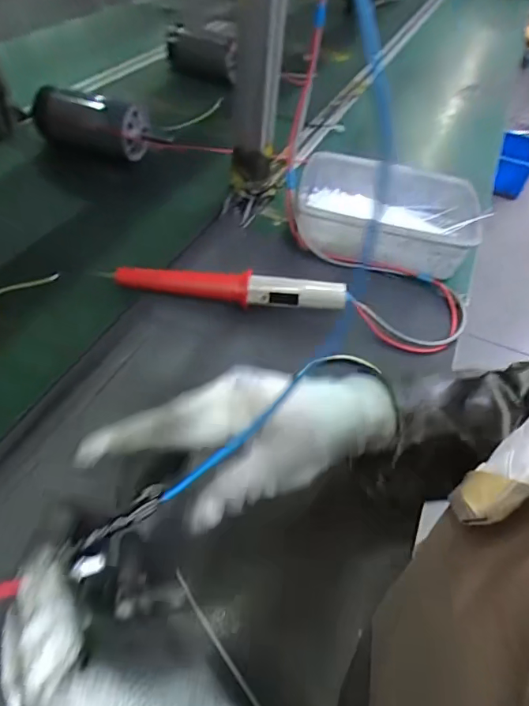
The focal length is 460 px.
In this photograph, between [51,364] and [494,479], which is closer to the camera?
[494,479]

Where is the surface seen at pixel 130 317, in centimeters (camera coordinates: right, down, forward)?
(-14.2, -3.7, 48.7)

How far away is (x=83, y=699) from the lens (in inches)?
6.94

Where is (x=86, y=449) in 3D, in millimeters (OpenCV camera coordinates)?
(-91, 49, 233)

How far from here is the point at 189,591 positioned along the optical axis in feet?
1.052

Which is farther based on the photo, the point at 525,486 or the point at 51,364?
the point at 51,364

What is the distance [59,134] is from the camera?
2.282 feet

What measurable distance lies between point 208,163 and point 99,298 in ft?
1.045

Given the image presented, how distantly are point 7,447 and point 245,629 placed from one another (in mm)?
238

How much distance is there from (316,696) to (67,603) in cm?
19.1

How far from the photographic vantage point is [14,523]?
0.325m

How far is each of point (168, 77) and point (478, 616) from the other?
1175 millimetres

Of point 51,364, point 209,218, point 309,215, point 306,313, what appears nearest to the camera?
point 51,364

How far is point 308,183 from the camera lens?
25.69 inches

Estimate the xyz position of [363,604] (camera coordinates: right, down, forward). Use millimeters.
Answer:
(73, 185, 337)

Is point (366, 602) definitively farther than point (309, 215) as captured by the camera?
No

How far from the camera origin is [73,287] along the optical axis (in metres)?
0.522

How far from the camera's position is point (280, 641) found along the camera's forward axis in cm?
31.6

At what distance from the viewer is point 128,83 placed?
108.0 centimetres

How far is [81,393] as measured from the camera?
1.400 ft

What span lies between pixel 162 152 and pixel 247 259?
254 millimetres

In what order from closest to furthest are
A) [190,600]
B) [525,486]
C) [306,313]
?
[525,486] → [190,600] → [306,313]

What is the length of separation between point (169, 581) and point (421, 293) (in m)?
0.417
